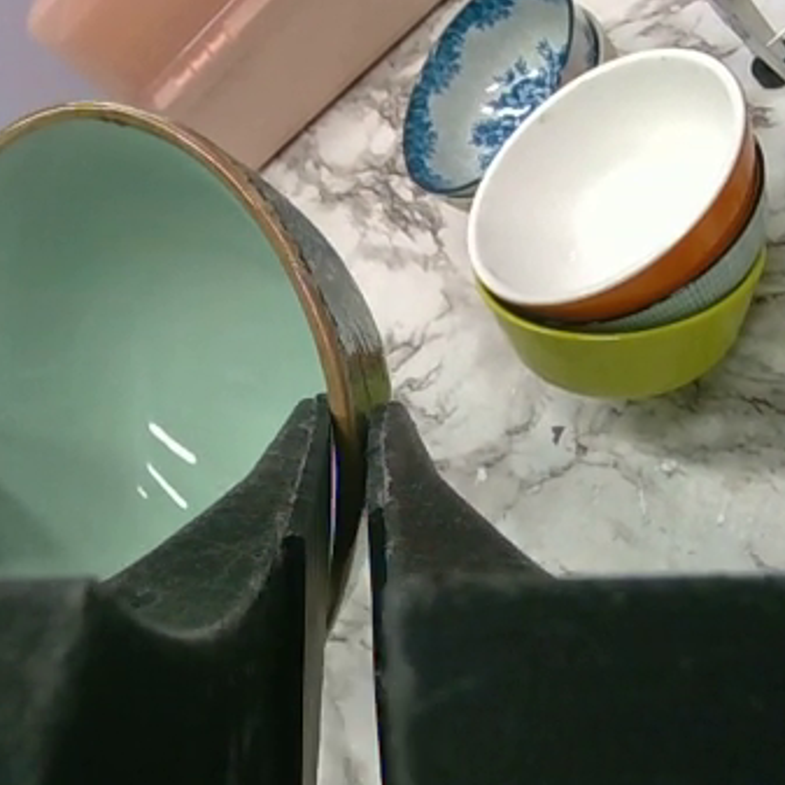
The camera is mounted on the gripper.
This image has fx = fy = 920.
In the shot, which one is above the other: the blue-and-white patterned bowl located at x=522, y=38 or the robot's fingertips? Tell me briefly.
In the shot, the blue-and-white patterned bowl located at x=522, y=38 is above the robot's fingertips.
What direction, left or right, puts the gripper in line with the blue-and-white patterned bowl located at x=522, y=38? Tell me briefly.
Easy: right.
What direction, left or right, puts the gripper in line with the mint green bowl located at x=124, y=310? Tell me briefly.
Easy: left.
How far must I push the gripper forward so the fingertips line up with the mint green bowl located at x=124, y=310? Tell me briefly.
Looks like 54 mm.
